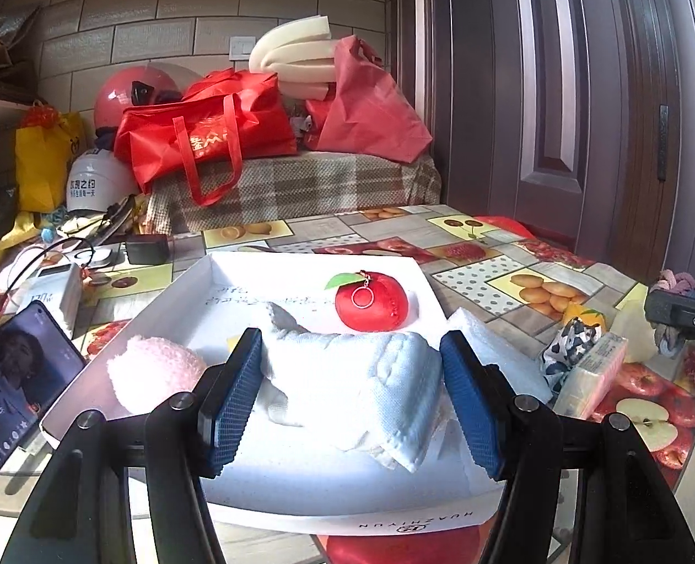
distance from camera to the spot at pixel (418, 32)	81.9 centimetres
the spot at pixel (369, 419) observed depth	9.1 centimetres
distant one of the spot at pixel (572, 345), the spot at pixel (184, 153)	the spot at pixel (184, 153)
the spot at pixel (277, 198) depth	75.9 centimetres
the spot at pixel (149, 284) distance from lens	40.6 centimetres
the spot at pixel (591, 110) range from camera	59.1 centimetres
